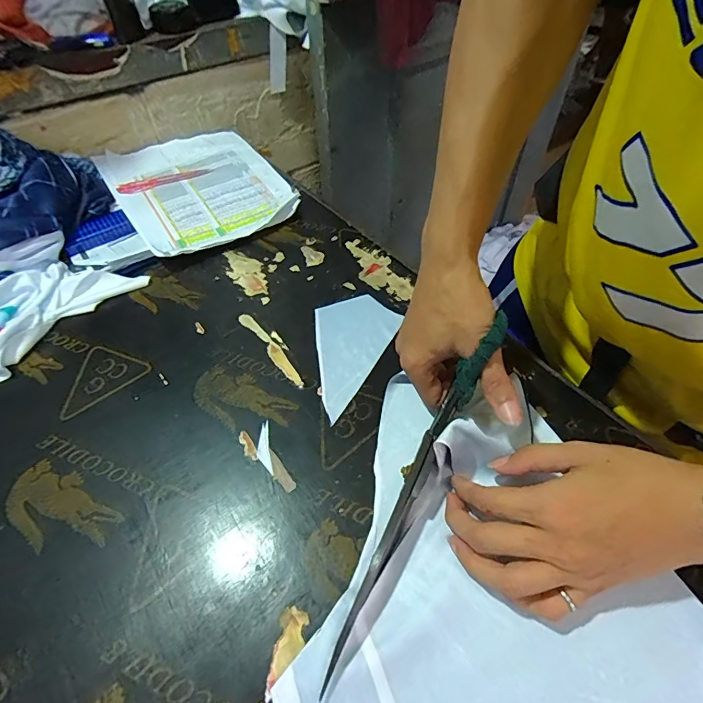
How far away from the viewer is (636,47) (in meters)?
0.238

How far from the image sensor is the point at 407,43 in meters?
0.628

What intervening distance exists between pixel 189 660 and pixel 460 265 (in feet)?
1.089

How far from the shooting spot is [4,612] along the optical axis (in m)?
0.294

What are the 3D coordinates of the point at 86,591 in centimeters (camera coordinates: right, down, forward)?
(-19.2, 17.4, 29.8)

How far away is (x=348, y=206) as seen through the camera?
90.8cm

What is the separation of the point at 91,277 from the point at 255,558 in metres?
0.395

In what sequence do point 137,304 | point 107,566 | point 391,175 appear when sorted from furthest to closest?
point 391,175, point 137,304, point 107,566

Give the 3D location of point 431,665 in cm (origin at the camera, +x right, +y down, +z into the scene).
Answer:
(5.2, 20.5, 26.8)

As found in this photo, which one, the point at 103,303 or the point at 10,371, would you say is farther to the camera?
the point at 103,303

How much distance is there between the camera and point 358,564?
304mm

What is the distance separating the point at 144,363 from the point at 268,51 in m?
0.583

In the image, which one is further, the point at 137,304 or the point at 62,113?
the point at 62,113

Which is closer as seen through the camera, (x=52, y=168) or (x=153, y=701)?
(x=153, y=701)

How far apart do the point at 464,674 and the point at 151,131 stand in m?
0.794

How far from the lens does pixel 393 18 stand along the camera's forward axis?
60.1cm

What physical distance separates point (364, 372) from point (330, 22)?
1.888 ft

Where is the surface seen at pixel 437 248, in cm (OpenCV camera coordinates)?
(6.6, -7.9, 31.5)

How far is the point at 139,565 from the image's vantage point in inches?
12.11

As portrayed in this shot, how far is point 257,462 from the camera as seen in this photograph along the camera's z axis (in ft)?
1.178

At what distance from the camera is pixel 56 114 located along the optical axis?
0.567 m

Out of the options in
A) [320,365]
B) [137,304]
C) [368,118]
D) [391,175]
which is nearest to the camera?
[320,365]

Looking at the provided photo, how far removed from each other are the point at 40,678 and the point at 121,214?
1.709 feet
